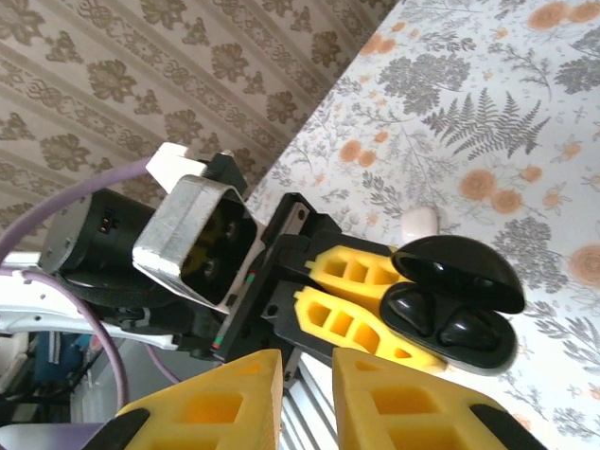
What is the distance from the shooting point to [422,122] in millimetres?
525

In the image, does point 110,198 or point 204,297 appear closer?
point 204,297

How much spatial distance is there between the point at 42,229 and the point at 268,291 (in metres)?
0.58

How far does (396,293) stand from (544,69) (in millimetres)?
445

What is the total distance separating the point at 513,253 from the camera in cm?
38.6

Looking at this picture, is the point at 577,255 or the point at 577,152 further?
the point at 577,152

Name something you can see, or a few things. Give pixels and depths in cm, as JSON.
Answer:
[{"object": "desk", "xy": [527, 111], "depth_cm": 43.2}]

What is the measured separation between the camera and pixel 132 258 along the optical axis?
20.8 cm

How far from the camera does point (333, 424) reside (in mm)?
446

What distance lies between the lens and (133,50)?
0.57 meters

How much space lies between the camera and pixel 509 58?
1.548 ft

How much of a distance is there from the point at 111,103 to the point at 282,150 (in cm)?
33.8

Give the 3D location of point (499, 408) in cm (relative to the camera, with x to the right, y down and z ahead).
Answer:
(3.4, 3.1, 6.2)

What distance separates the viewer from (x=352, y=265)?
0.553 ft

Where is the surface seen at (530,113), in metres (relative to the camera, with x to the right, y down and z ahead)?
(0.272, -0.132, 0.429)

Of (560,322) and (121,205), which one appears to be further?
(560,322)

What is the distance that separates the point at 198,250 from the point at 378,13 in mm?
761

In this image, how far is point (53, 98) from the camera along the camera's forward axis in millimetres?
555
